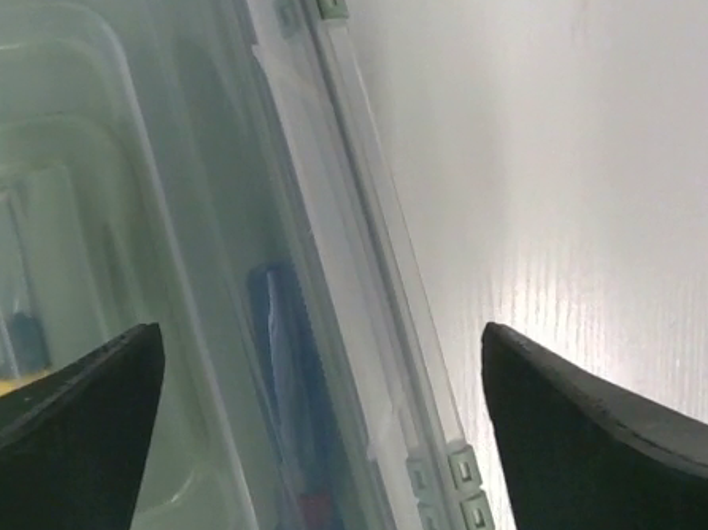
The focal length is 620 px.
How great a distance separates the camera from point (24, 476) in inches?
3.10

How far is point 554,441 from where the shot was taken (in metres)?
0.102

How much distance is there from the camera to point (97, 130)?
17.9cm

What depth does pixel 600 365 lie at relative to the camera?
0.202 metres

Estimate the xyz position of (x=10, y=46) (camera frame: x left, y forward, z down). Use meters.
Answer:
(0.104, 0.176, -0.066)

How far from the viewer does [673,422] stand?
0.086 meters

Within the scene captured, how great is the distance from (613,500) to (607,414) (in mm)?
12

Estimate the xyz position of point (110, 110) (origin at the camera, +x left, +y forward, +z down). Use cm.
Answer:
(7.5, 18.0, -4.8)

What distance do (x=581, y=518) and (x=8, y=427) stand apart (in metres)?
0.084

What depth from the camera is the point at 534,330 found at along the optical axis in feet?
0.664

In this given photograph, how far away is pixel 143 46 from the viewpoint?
181 mm

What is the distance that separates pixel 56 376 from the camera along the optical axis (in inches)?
4.04

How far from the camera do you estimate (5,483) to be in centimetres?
7.4

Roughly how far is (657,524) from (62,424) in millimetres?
83

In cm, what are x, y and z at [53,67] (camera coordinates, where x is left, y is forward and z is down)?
(9.2, 17.7, -6.0)

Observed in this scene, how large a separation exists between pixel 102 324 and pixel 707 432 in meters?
0.158
